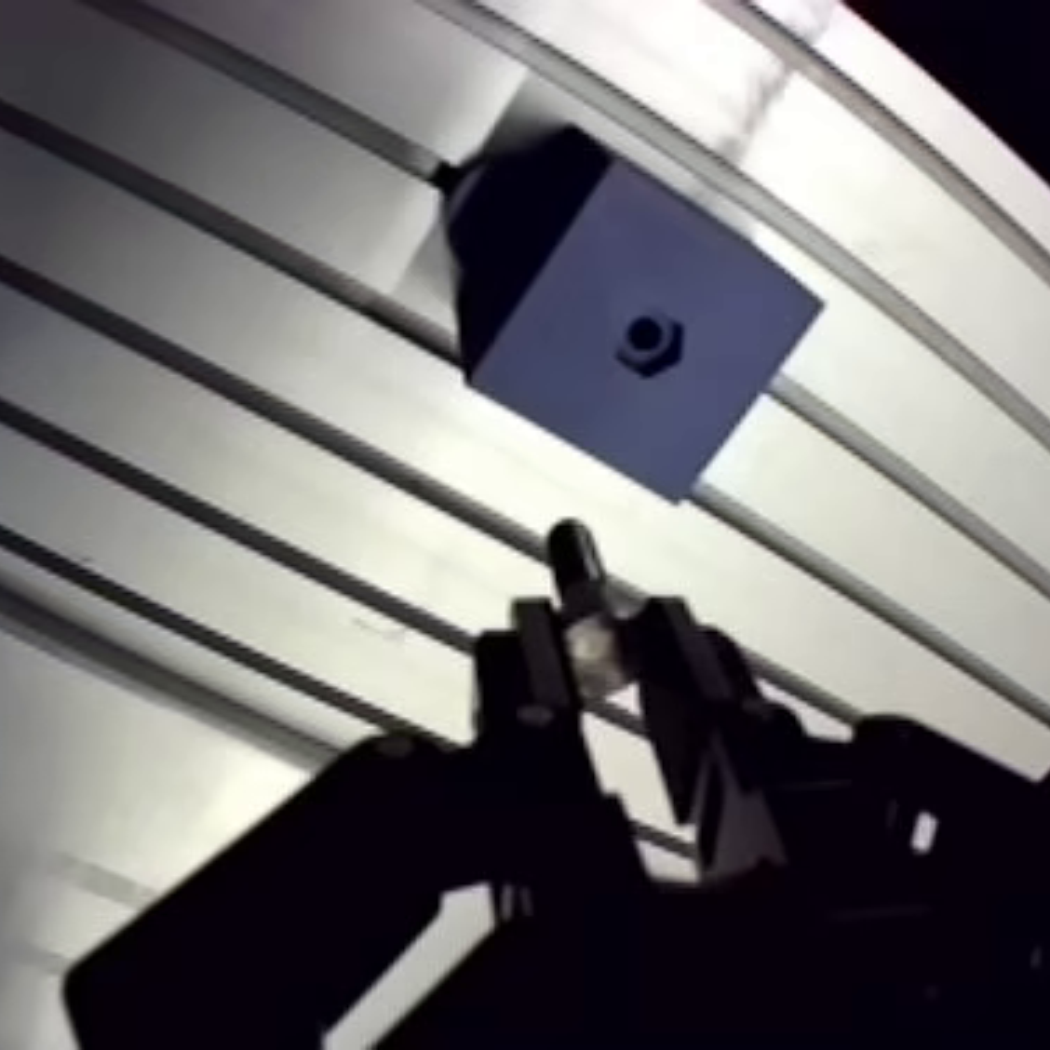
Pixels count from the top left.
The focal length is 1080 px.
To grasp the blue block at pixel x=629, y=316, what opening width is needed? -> 76 mm
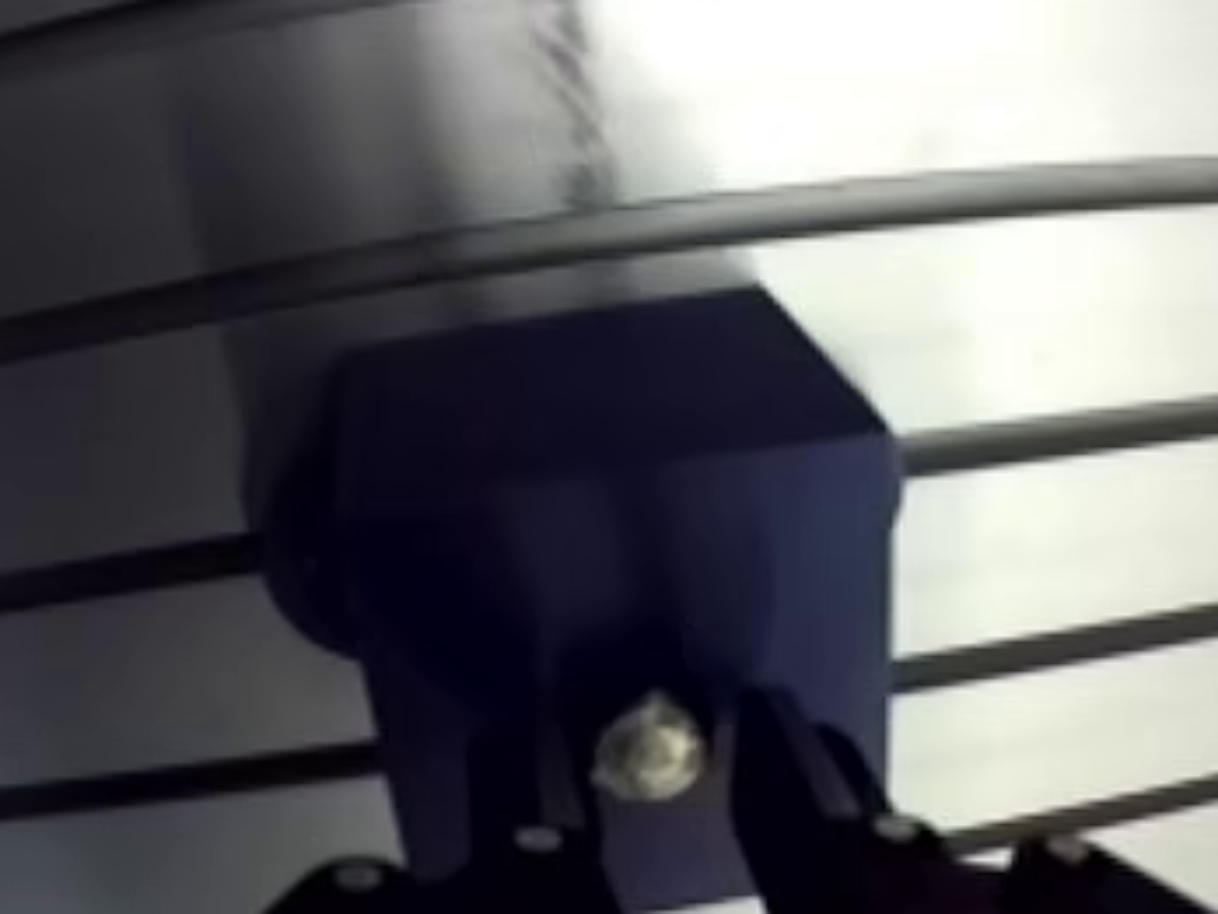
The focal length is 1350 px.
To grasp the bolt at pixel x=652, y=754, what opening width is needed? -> 16 mm
